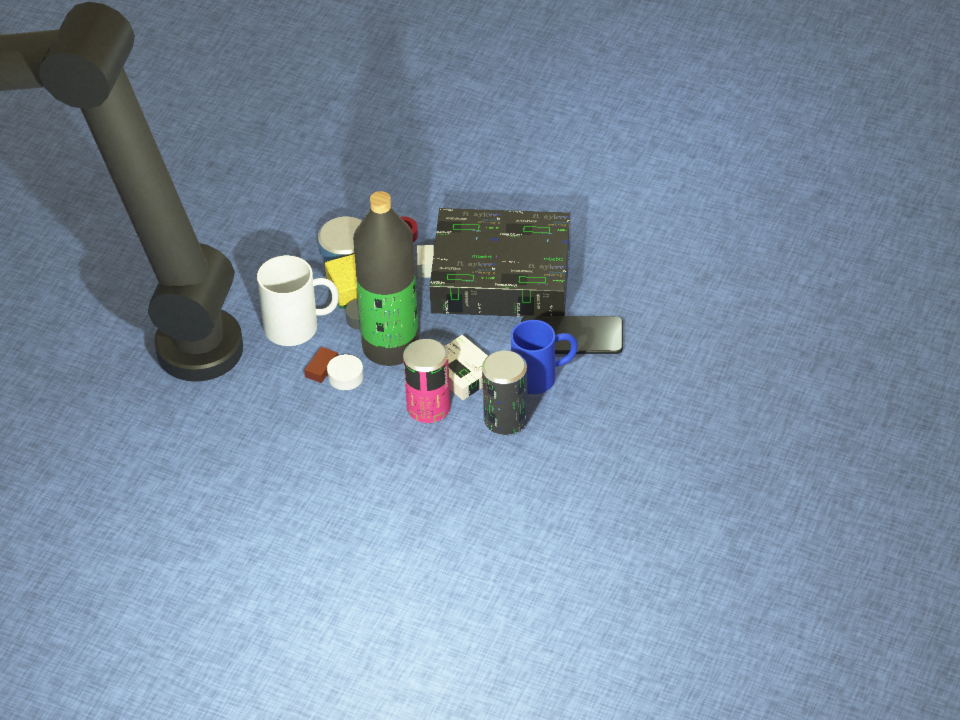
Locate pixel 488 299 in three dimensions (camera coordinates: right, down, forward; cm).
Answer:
(1.3, -9.3, 432.3)

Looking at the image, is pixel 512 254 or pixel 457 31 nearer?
pixel 512 254

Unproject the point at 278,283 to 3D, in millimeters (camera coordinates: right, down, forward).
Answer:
(-311, -118, 4326)

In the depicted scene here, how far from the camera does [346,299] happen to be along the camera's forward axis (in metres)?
4.355

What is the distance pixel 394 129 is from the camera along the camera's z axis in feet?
15.247

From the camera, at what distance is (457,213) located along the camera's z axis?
441.9 cm

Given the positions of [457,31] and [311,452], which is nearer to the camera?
[311,452]

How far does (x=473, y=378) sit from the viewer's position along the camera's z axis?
422.3cm

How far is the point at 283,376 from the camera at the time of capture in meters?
4.273

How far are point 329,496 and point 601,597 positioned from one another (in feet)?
1.438

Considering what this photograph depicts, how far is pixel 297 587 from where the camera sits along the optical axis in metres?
3.993

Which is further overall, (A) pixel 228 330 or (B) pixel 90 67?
(A) pixel 228 330

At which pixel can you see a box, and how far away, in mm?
[500, 262], 4343 mm

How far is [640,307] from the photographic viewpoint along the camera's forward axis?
4.353 metres

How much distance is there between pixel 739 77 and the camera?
4714 millimetres

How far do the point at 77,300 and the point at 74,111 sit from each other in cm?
44.5

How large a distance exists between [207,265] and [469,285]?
41.0cm

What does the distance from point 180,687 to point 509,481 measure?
58.5cm
